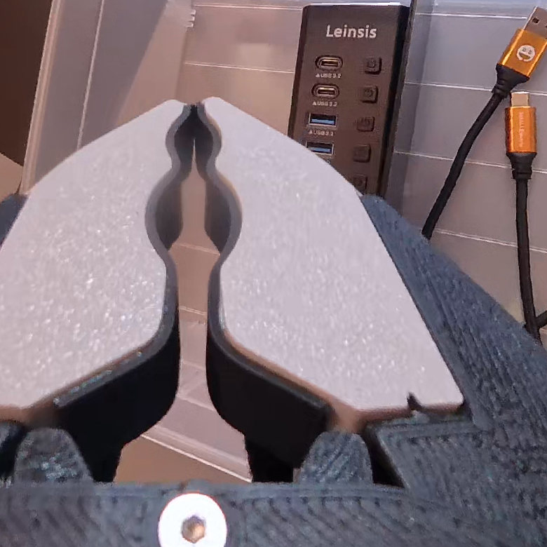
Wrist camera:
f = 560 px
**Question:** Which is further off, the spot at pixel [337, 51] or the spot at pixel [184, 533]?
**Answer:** The spot at pixel [337, 51].

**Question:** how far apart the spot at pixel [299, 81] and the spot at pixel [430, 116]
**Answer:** Approximately 64 mm.

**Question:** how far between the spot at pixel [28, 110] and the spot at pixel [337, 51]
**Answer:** Approximately 211 mm.

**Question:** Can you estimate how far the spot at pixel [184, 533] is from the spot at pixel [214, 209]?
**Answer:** Approximately 57 mm.

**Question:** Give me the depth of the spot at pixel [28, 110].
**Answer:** Approximately 341 mm.

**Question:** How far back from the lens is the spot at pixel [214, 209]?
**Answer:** Approximately 103 mm.

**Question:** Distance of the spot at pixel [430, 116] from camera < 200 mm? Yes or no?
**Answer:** No.

